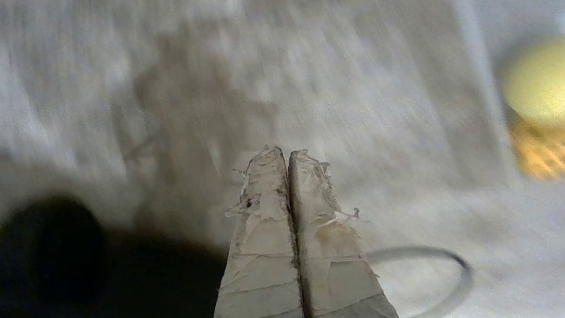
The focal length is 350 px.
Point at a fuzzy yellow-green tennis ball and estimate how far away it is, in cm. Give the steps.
Location: (550, 74)
Endpoints: (550, 38), (550, 127)
Size in pixels = 127 - 38 = 89 px
Real size ≈ 7.1 cm
Depth = focal length * real size / size in pixels = 350 * 7.1 / 89 = 27.9 cm
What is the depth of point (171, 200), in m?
0.455
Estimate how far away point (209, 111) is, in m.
0.358
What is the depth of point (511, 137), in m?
0.358
